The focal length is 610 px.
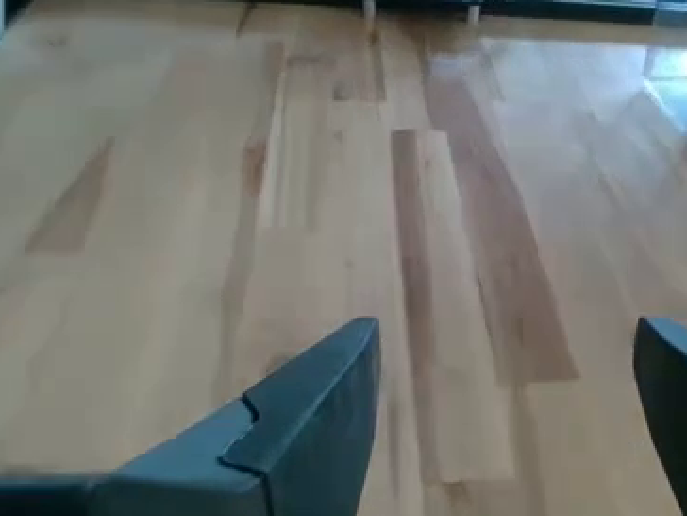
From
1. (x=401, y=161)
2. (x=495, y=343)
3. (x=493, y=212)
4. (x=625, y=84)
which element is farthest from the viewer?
(x=625, y=84)

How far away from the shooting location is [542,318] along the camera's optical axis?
33.7 centimetres

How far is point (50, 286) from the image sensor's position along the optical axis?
362mm

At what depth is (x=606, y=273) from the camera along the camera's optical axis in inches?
14.21

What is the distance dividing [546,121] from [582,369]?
0.245 meters

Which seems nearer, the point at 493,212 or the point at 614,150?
the point at 493,212

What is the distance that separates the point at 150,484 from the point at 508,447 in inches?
10.54

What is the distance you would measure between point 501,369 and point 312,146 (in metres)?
0.224

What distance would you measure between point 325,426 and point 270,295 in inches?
11.02

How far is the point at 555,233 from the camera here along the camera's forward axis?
0.387 meters

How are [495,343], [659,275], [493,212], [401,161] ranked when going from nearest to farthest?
1. [495,343]
2. [659,275]
3. [493,212]
4. [401,161]

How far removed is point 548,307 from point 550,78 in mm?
280

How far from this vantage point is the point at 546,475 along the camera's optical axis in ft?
0.895

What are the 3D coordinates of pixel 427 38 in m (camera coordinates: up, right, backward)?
(0.214, 0.082, -0.584)

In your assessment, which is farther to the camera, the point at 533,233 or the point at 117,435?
the point at 533,233

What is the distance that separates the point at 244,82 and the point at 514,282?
11.44 inches

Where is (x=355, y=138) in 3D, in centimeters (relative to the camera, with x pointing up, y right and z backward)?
(8.9, 1.1, -46.1)

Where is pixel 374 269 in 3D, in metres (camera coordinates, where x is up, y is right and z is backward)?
(-0.007, 0.020, -0.367)

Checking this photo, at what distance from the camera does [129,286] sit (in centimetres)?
36.1

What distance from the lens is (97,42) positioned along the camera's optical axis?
55.9 cm

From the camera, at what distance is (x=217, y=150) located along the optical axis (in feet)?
1.477

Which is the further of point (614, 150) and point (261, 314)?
point (614, 150)

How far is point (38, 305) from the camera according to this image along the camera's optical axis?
0.352 metres
